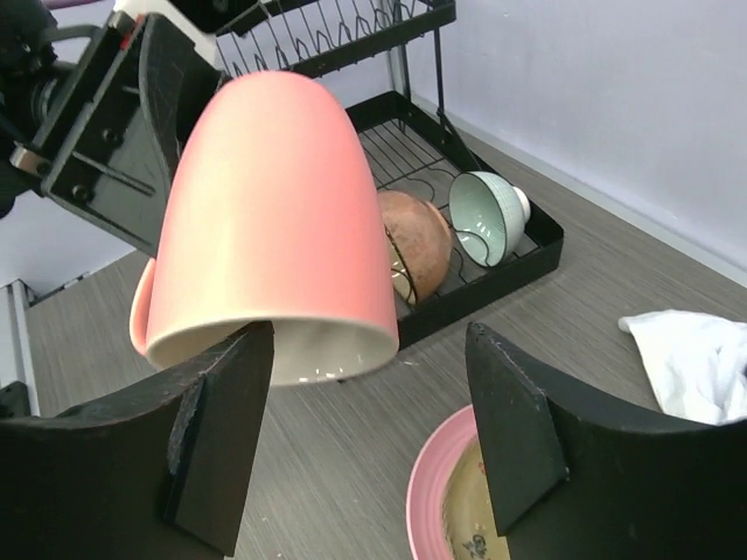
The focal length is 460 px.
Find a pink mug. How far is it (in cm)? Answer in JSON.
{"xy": [273, 236], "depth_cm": 13.1}
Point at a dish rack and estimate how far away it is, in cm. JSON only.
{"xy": [309, 37], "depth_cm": 72.6}
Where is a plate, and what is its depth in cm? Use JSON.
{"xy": [449, 512], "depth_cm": 37.1}
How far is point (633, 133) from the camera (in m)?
0.53
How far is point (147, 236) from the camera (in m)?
0.19
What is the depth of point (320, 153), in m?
0.15
